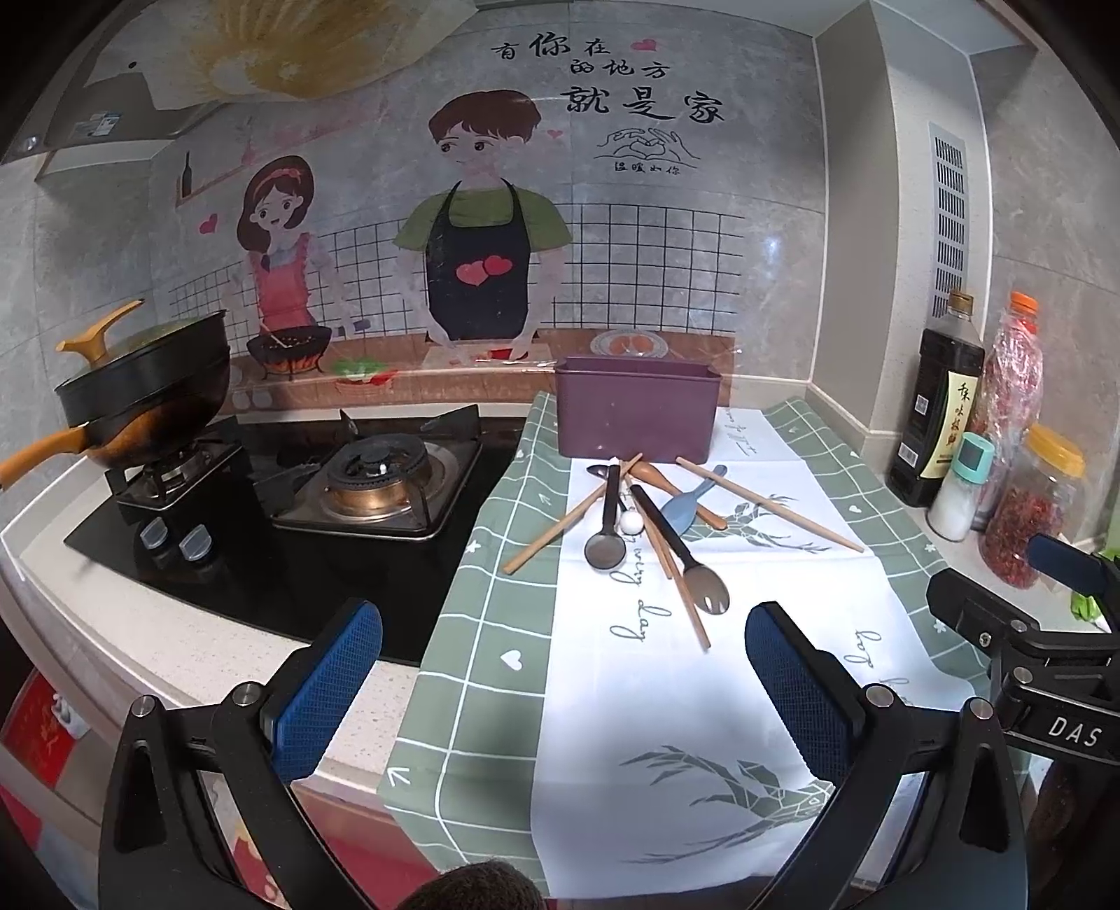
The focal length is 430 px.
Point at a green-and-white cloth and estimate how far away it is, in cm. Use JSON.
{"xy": [655, 772], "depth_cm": 18.8}
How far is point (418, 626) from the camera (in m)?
0.28
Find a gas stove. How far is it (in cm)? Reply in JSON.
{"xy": [262, 526], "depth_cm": 38.0}
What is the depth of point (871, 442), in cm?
45.3
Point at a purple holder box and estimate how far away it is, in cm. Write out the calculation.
Position in the image: (616, 406)
Endpoints: (557, 404), (714, 413)
Size in pixels = √((714 − 557)² + (413 − 404)²) = 157 px
Real size ≈ 17.9 cm
Depth = focal length × real size / size in pixels = 430 × 17.9 / 157 = 49.0 cm
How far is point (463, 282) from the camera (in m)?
0.60
